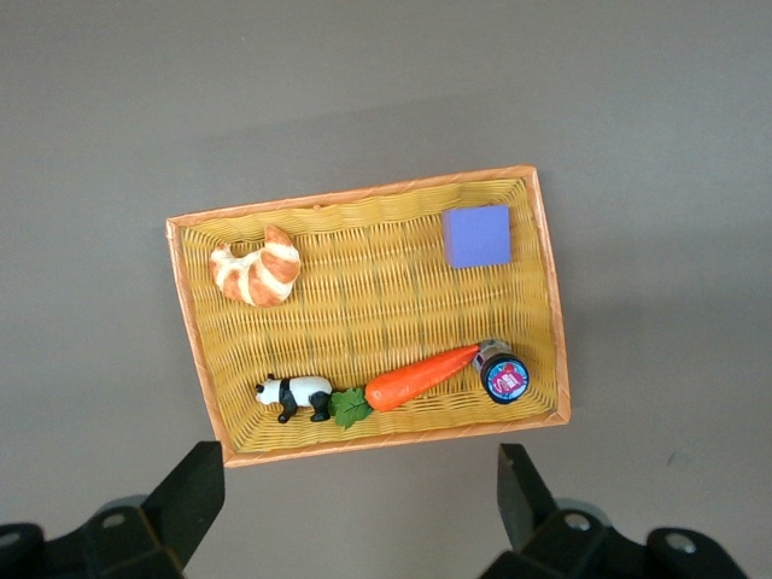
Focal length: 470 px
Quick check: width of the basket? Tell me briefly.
About 0.276 meters, judging by the image.
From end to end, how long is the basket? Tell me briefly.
0.394 meters.
